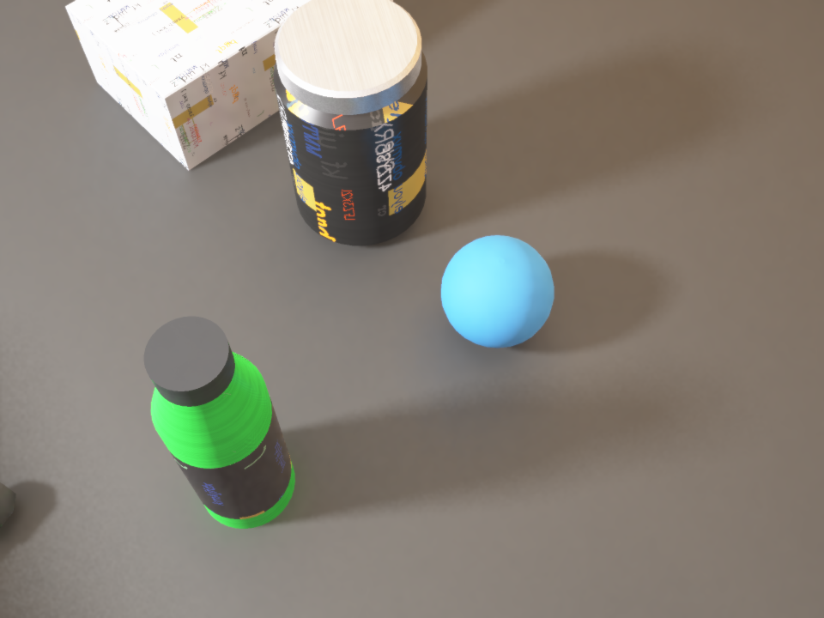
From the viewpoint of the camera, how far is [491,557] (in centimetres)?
42.4

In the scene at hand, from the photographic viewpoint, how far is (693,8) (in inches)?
23.80

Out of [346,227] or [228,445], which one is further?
[346,227]

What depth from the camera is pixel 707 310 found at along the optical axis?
489 millimetres

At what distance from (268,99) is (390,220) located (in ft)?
0.397

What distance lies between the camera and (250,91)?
0.531m

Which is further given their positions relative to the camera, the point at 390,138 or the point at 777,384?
the point at 777,384

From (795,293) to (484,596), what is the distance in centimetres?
23.5

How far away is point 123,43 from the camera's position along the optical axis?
505 millimetres

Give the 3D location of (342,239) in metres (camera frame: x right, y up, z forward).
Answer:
(-0.038, 0.038, 0.500)

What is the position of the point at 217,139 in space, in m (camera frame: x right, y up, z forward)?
(-0.114, 0.099, 0.538)

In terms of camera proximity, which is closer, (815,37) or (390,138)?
(390,138)

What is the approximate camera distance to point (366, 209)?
0.475 meters

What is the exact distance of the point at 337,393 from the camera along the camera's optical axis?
466 mm

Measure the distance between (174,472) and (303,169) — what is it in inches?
6.40

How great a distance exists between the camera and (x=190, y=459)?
0.355 meters

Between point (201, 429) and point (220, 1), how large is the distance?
0.940 ft

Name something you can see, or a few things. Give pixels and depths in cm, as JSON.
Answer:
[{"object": "bottle", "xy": [218, 423], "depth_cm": 34.1}, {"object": "ball", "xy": [497, 291], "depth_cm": 43.4}]
